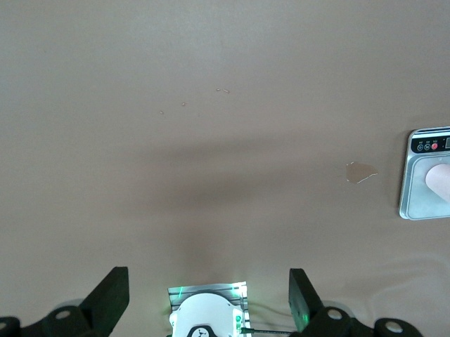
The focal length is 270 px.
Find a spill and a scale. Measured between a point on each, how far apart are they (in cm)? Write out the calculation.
Spill: pixel (358, 172), depth ≈ 58.4 cm
Scale: pixel (425, 189), depth ≈ 56.9 cm
Difference across the image ≈ 13.9 cm
Depth difference = 58.4 - 56.9 = 1.5 cm
Distance = sqrt(difference across the image^2 + depth difference^2) = sqrt(13.9^2 + 1.5^2) = 14.0 cm
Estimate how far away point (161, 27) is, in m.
0.480
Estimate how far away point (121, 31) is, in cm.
48.1
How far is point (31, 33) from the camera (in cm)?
47.8
